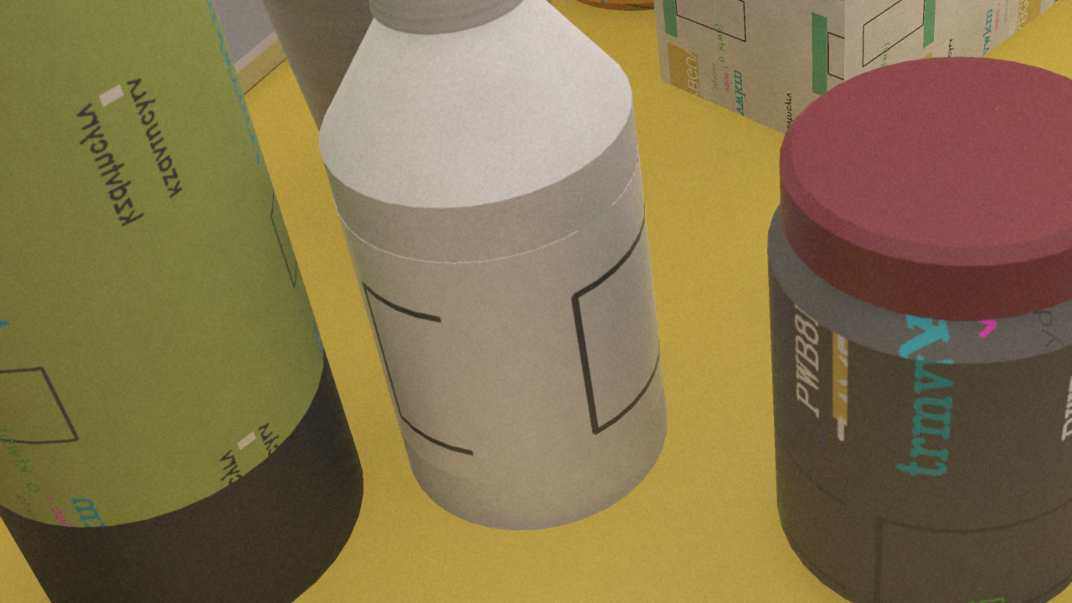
The distance between the lens and the jar at (927,333) is 22 centimetres.
The distance between the lens and the spot at pixel (173,572) is 28 centimetres.
The distance between the lens and the spot at pixel (187,280) is 25 centimetres.
The distance between the lens and the spot at pixel (336,507) is 30 centimetres.
The distance between the lens and the spot at pixel (300,256) is 39 centimetres.
The distance between the lens and the spot at pixel (234,466) is 27 centimetres.
Measured from the camera, the farther of the spot at pixel (1058,61) and the spot at pixel (32,366) is the spot at pixel (1058,61).
